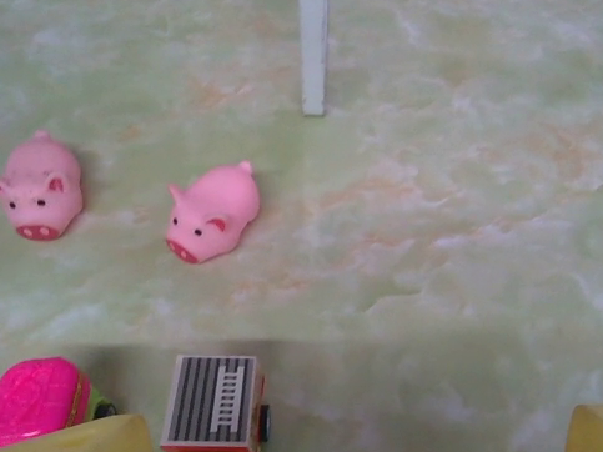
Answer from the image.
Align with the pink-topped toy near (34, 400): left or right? Should be left.
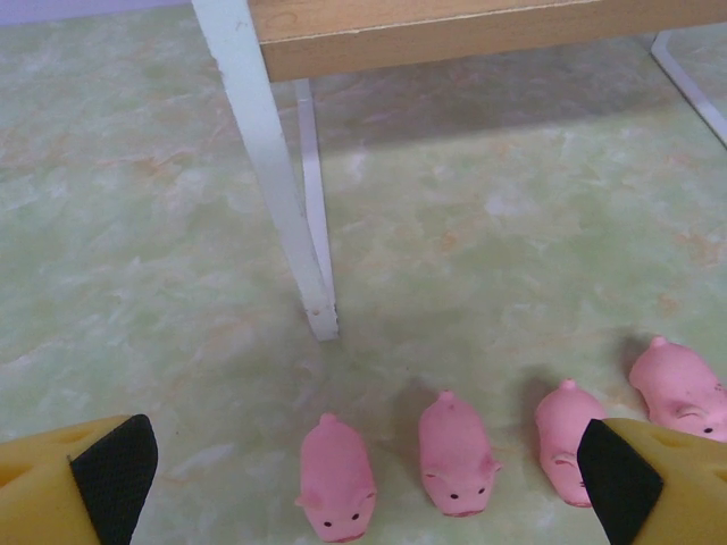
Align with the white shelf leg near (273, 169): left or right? Should be left.
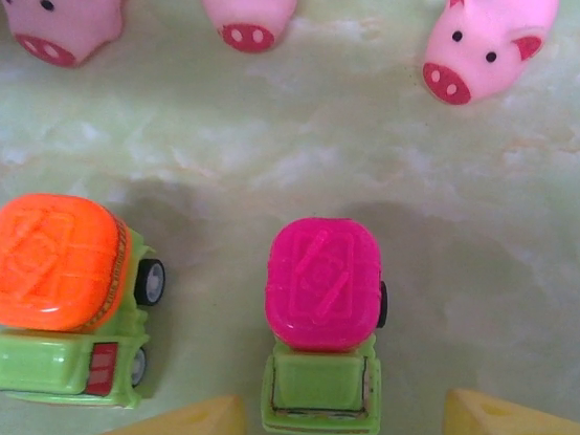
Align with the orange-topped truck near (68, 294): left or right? Should be left.
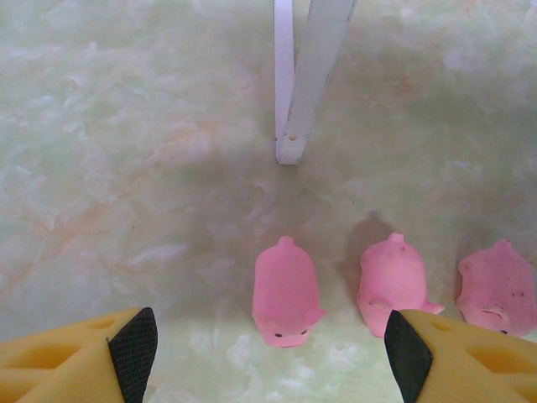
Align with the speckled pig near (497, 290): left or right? Should be right.
